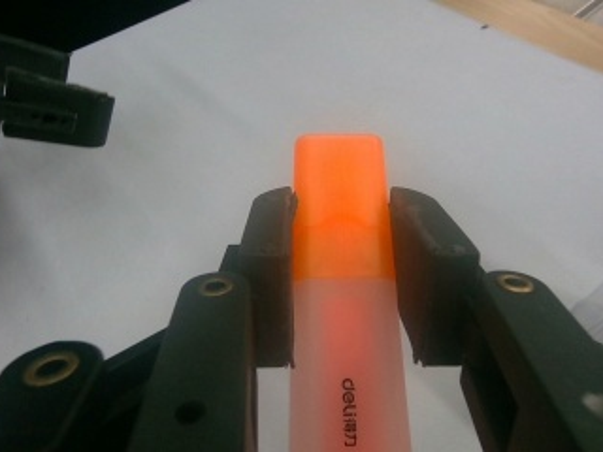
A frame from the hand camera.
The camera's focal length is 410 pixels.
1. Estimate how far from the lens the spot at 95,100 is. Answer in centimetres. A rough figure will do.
Approximately 17 cm.
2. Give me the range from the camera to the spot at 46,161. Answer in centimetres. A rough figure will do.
25 cm from the camera.
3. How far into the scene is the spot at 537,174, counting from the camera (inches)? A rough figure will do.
Close to 9 in.
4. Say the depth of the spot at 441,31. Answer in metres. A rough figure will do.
I'd estimate 0.31 m.
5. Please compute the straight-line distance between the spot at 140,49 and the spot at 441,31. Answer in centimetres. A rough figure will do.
~23 cm
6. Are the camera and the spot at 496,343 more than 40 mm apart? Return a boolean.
True
